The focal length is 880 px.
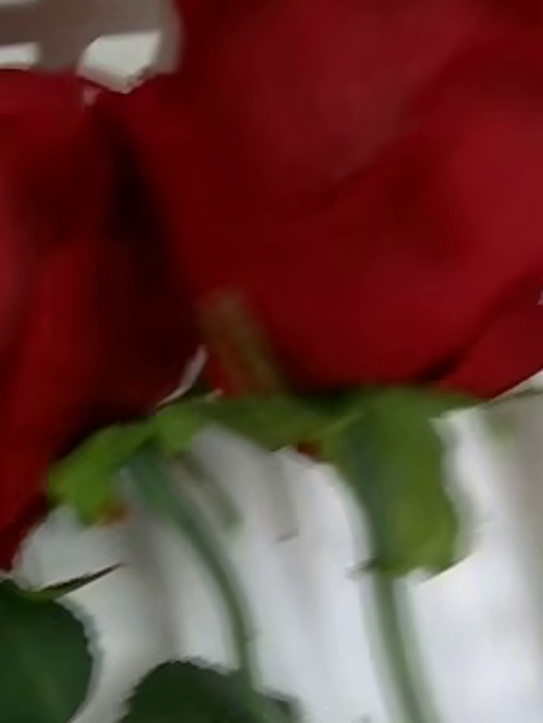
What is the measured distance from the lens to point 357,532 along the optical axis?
0.710 feet

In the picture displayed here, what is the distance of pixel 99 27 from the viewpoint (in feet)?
0.543

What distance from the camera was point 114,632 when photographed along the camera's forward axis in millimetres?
194

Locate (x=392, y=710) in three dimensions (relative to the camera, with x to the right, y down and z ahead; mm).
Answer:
(31, 88, 215)

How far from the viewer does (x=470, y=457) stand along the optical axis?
229mm

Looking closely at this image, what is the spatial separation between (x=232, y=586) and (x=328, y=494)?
0.033 metres

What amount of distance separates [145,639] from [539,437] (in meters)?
0.113

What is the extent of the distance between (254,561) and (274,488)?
1.8 centimetres

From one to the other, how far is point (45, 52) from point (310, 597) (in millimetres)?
133

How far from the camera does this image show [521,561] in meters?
0.231

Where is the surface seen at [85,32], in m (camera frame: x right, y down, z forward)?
(-0.034, -0.060, 0.165)

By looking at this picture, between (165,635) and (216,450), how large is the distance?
44 mm

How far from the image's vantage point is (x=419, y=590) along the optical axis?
0.723ft

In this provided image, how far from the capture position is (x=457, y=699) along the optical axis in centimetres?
22.1

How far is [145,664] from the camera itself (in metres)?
0.195

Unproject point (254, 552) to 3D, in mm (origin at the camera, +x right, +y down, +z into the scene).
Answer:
(-4, 46, 207)

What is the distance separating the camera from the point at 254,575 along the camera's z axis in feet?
0.676
